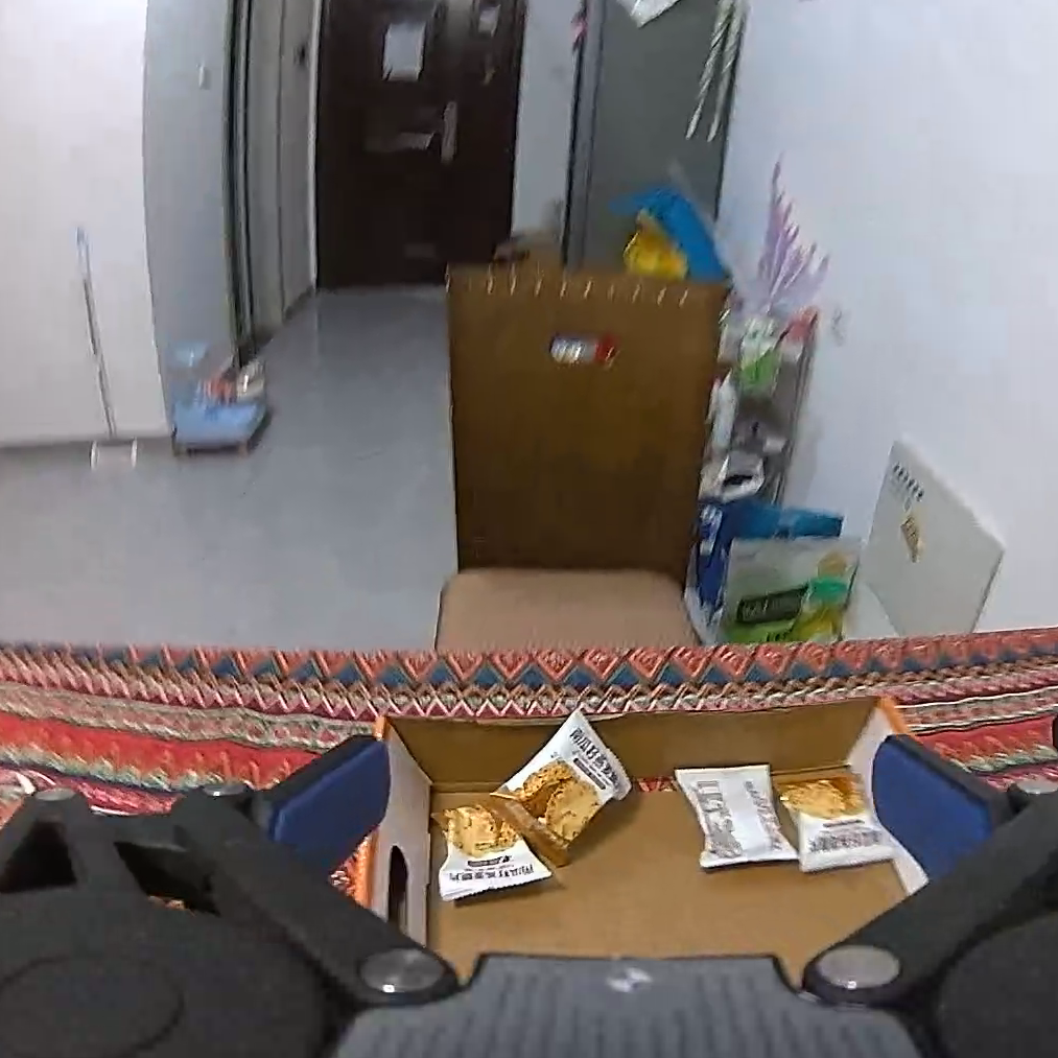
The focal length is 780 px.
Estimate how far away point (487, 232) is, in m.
4.32
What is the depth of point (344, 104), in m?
3.73
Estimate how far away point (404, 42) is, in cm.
360.1
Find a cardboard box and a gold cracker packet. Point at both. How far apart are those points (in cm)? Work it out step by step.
Cardboard box: at (630, 890), depth ≈ 43.9 cm
Gold cracker packet: at (572, 777), depth ≈ 44.8 cm
Gap in the image plane ≈ 7.8 cm
Depth gap = 44.8 - 43.9 = 0.9 cm
Distance = sqrt(gap in the image plane^2 + depth gap^2) = sqrt(7.8^2 + 0.9^2) = 7.9 cm
